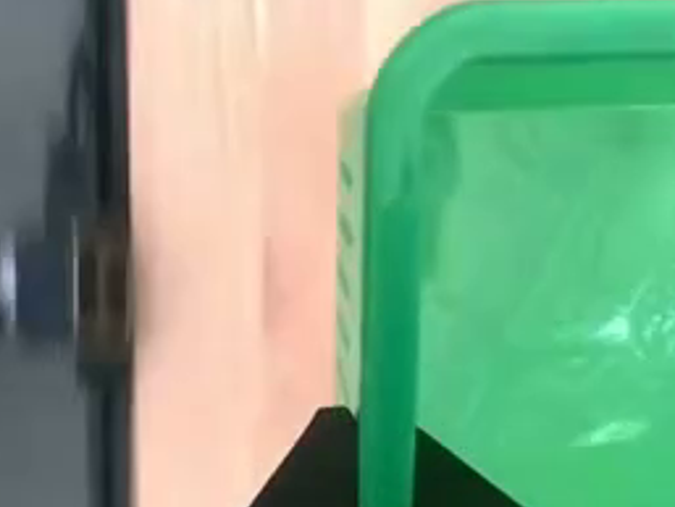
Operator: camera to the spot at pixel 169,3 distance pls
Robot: 36.3 cm
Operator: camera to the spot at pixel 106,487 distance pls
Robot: 34.0 cm
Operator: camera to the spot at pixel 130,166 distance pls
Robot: 35.6 cm
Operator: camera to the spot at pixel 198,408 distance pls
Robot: 33.8 cm
